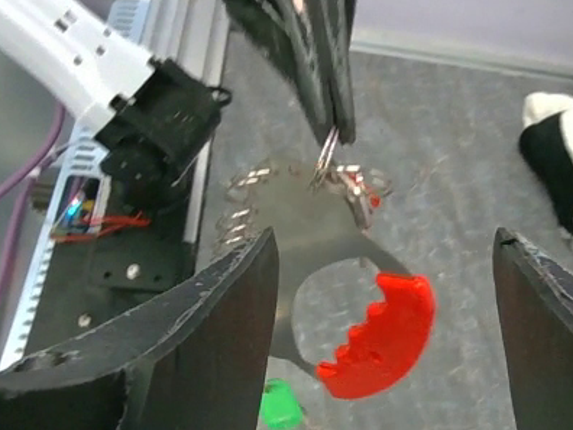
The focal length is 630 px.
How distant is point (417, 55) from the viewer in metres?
0.75

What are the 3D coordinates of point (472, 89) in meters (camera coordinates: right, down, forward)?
(0.226, -0.153, 0.729)

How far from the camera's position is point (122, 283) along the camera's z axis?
552 mm

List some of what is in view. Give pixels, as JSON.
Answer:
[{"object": "green tag", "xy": [281, 409]}, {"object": "red tag", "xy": [378, 336]}]

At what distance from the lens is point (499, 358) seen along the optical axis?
0.56 m

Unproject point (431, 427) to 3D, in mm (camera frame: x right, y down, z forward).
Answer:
(123, 179, 526)

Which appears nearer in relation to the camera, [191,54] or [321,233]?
[321,233]

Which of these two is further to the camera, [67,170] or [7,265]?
[67,170]

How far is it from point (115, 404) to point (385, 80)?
0.69 m

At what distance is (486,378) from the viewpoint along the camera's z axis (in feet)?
1.80

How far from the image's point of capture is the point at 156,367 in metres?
0.08

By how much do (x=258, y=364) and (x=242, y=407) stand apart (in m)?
0.01

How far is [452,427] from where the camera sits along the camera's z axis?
1.728 ft

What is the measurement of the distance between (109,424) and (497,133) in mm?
690

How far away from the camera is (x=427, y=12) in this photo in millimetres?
781

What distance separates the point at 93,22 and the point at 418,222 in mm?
346

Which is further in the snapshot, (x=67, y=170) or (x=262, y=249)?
(x=67, y=170)

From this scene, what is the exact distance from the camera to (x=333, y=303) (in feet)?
1.88
